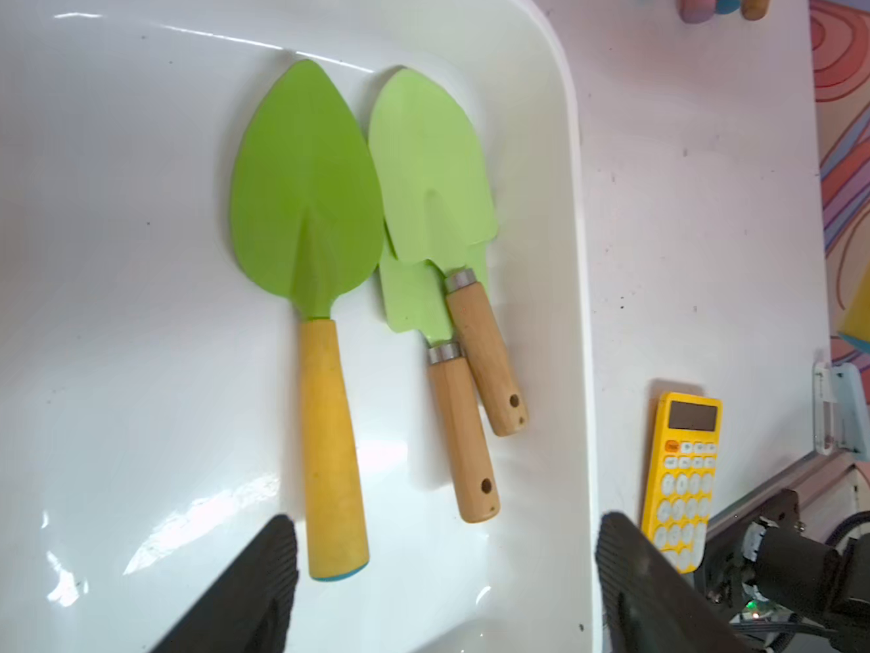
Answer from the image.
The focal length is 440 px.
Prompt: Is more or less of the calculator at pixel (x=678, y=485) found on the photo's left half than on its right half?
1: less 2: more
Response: 1

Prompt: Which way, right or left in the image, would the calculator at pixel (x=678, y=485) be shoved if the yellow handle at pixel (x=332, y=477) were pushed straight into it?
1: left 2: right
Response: 2

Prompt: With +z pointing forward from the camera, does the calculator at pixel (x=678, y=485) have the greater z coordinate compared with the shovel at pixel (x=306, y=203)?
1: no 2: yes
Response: 2

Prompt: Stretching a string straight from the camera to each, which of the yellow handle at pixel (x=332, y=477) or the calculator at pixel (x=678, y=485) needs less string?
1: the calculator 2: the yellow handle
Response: 2

